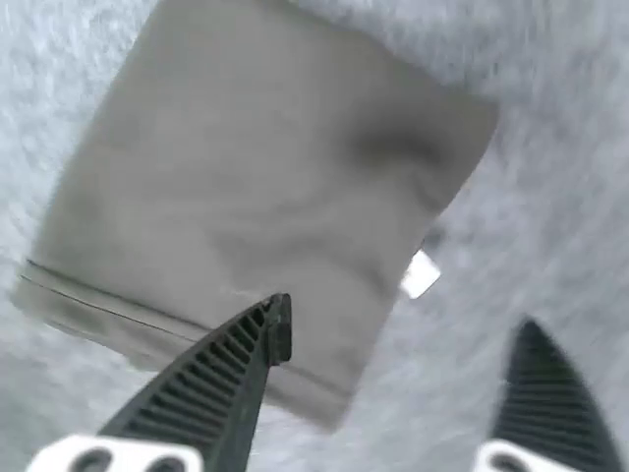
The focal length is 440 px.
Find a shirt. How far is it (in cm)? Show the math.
Location: (255, 186)
Edge pixels: (94, 120), (400, 283)
Size in pixels = √((400 - 94)² + (283 - 120)²) = 347 px
True size ≈ 16.6 cm
Depth = focal length · true size / size in pixels = 440 · 16.6 / 347 = 21.0 cm
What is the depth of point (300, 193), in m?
0.21
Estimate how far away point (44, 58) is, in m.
0.21
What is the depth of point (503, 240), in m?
0.21
